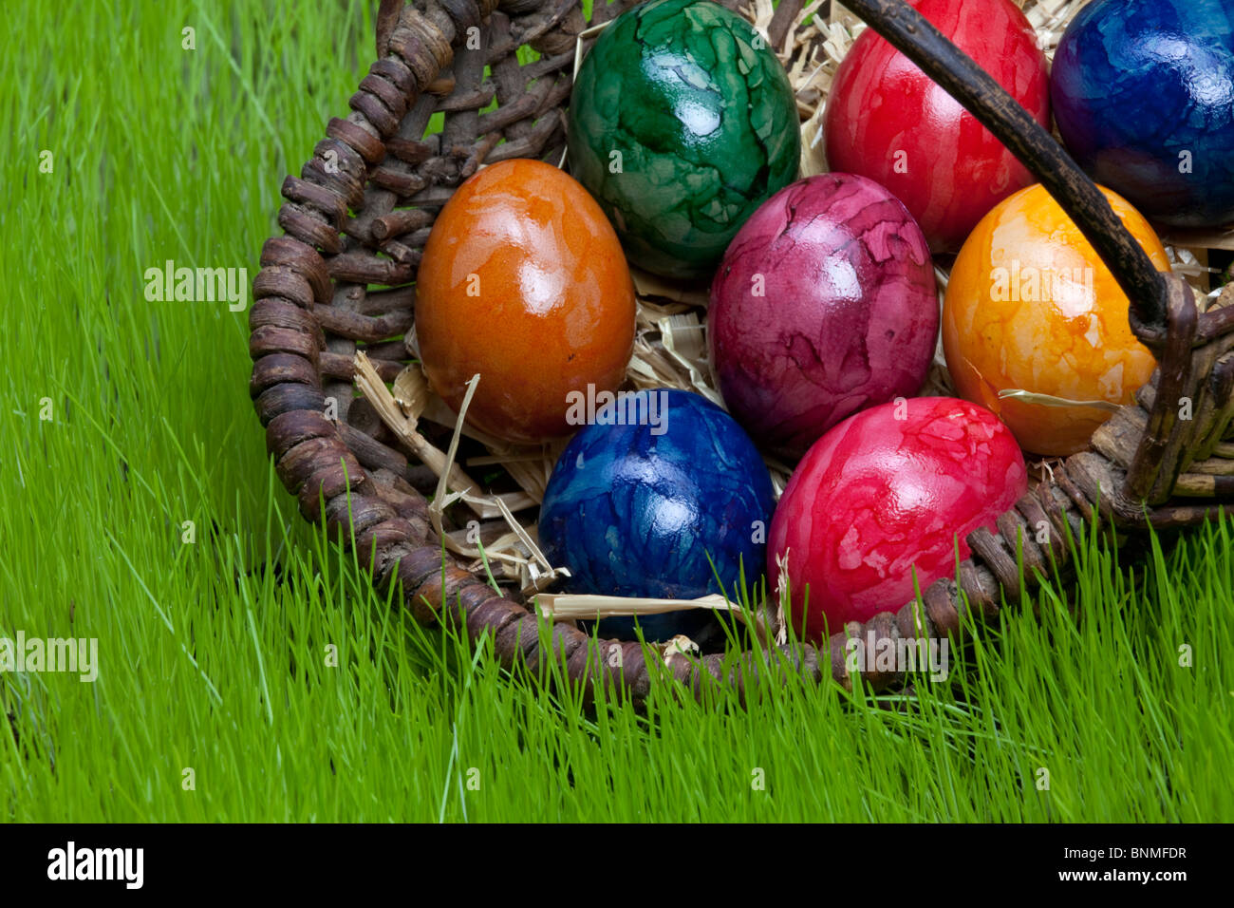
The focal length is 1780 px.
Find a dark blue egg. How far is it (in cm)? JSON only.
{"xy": [658, 506], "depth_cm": 33.5}
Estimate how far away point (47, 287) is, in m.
0.392
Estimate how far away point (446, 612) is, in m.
0.317
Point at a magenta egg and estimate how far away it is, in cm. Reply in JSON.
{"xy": [821, 309], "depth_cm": 34.5}
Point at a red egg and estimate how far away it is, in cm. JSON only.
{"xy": [888, 506], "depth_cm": 32.1}
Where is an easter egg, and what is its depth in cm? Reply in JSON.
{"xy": [522, 300], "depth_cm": 34.9}
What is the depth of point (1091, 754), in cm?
29.5
